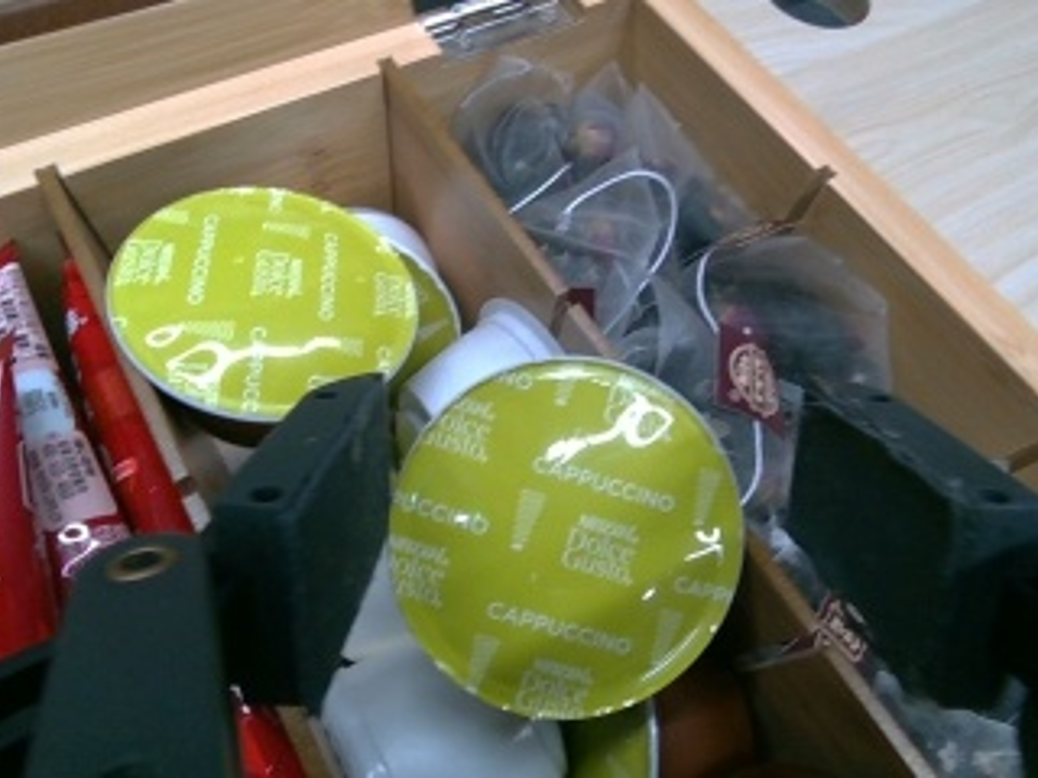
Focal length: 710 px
**is the green Dolce Gusto cappuccino capsule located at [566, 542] left or right of the box located at [170, 102] in this picture?**
right

**With the green Dolce Gusto cappuccino capsule as the fixed target, is the box located at [170, 102] moved down or up in the image?**
down

**Is the green Dolce Gusto cappuccino capsule too wide for the robot's fingers, which open to 70 mm?**
No.

